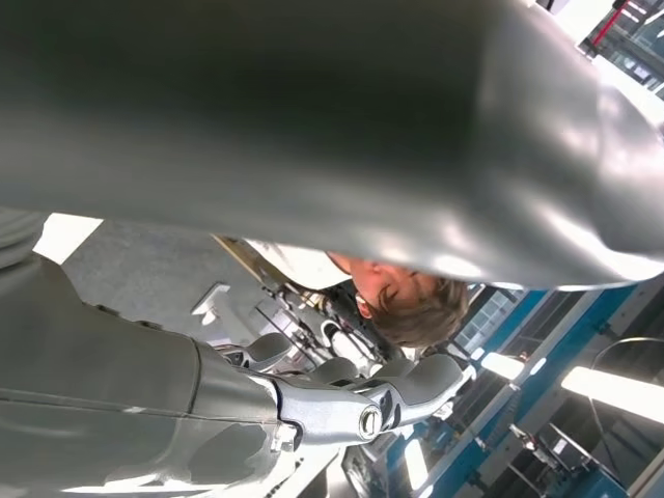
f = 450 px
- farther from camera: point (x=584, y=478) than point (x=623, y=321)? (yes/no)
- No.
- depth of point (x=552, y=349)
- Close to 3.8 metres.
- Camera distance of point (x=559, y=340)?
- Roughly 3.8 metres.
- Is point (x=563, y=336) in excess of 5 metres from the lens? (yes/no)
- No.
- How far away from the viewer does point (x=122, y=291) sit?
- Maybe 2.6 metres.
